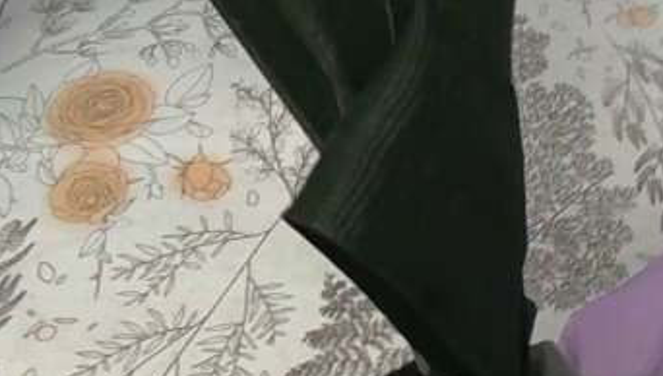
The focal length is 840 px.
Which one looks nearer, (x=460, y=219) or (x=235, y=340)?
(x=460, y=219)

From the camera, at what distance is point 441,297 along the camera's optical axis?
0.284 feet

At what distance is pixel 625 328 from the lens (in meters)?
0.176

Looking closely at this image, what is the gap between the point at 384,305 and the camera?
85 millimetres

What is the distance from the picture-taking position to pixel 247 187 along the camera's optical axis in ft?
1.028

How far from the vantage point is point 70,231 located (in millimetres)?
309

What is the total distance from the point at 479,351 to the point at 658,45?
0.283 meters

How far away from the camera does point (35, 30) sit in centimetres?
37.8

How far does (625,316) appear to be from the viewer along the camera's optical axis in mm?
179

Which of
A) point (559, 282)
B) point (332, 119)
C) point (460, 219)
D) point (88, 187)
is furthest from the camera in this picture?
point (88, 187)

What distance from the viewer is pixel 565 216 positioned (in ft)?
0.946

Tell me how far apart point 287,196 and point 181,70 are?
3.15 inches

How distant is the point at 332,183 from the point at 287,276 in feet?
0.696

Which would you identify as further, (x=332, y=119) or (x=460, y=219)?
(x=332, y=119)

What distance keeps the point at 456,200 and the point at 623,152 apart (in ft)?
0.782

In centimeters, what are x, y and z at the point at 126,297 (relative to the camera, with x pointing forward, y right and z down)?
(28.9, -6.4, 3.6)

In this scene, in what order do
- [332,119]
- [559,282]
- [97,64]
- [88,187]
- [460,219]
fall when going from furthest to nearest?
1. [97,64]
2. [88,187]
3. [559,282]
4. [332,119]
5. [460,219]

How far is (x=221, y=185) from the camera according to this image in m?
0.315

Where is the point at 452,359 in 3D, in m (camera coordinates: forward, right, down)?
(0.091, 0.013, 0.019)

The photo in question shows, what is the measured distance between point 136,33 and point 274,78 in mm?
264

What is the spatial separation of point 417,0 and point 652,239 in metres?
0.224

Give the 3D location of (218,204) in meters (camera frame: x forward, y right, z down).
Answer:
(0.310, -0.038, 0.006)
